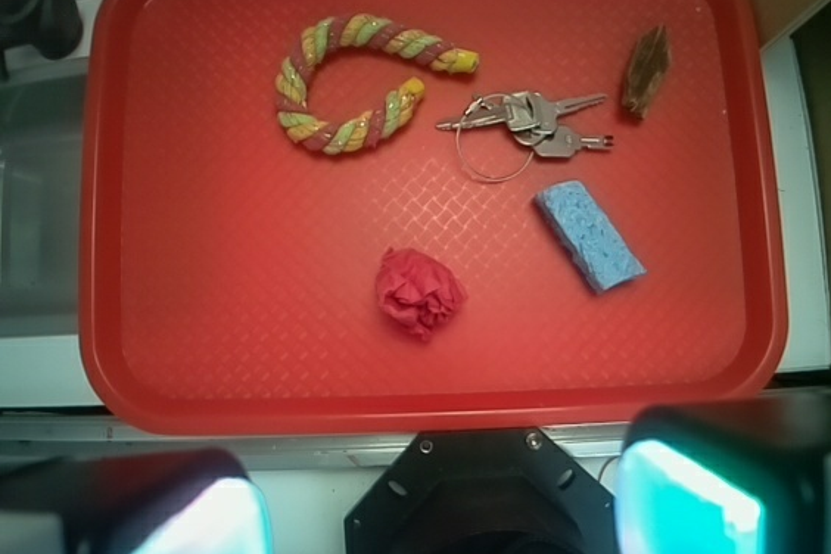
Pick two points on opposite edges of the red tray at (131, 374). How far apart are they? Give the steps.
True size ≈ 41.4 cm
Edge pixels: (83, 190), (774, 190)
Size in pixels = 774 - 83 = 691 px
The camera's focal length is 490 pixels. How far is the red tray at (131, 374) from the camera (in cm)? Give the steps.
Depth = focal length × true size / size in pixels = 490 × 41.4 / 691 = 29.4 cm
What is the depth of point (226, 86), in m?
0.290
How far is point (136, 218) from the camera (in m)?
0.284
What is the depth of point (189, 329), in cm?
28.1
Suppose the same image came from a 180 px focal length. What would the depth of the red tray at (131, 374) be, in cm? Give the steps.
Depth = focal length × true size / size in pixels = 180 × 41.4 / 691 = 10.8 cm
